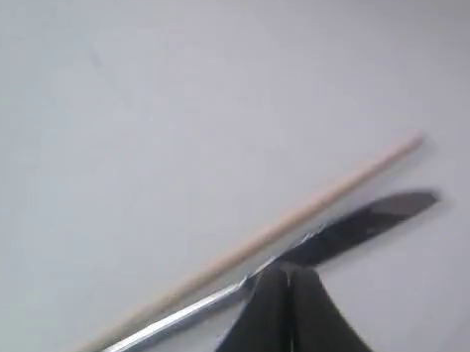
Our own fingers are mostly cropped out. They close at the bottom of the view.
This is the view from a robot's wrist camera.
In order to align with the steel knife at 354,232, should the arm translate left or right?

Right

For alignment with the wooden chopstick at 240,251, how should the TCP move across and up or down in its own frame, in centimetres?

2.0 cm to the left, 3.8 cm down

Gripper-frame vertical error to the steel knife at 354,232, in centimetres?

2.6 cm down

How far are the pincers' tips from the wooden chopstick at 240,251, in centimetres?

~13.4 cm

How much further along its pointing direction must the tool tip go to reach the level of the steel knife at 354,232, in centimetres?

~12.5 cm

